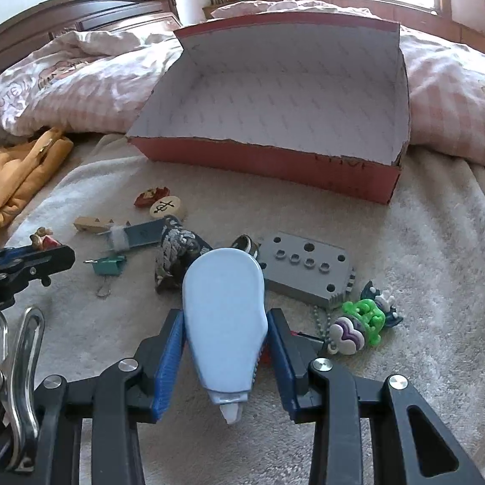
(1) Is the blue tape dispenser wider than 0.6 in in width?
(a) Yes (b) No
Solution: (a)
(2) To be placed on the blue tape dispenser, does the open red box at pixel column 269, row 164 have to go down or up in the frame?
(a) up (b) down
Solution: (b)
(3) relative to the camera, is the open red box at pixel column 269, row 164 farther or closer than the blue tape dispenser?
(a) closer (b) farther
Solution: (b)
